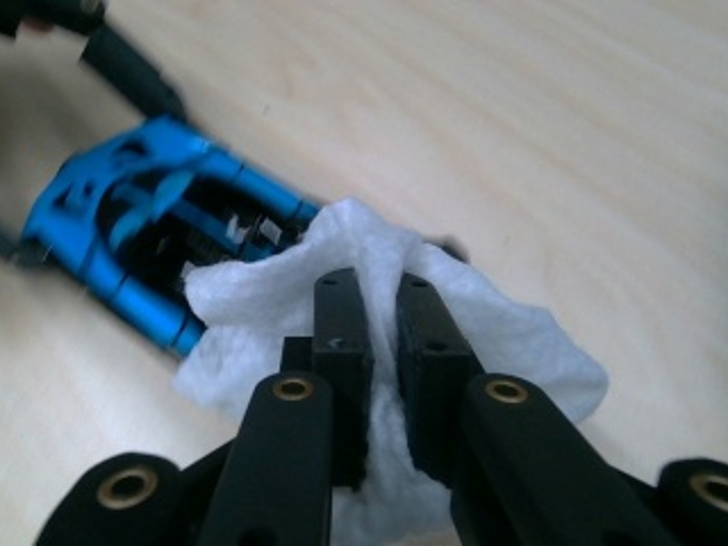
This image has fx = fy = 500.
Of the car located at <146, 228> and the white wipe located at <274, 303>, the one in front from the camera's view is the white wipe.
Looking through the camera, the spot at pixel <401, 444> is about 8.0 cm away.
From the look of it, the spot at pixel <574, 319> is 16.0 cm from the camera.
